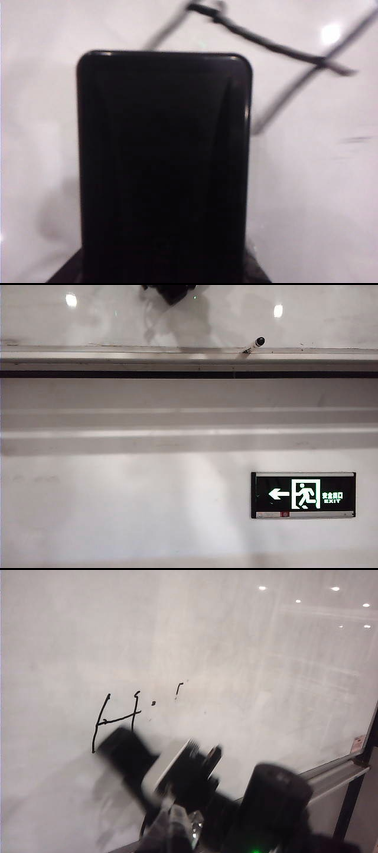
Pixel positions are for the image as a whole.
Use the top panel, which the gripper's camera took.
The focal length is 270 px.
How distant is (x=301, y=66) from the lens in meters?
0.142

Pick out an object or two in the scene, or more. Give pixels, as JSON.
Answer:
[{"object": "whiteboard", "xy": [48, 118]}]
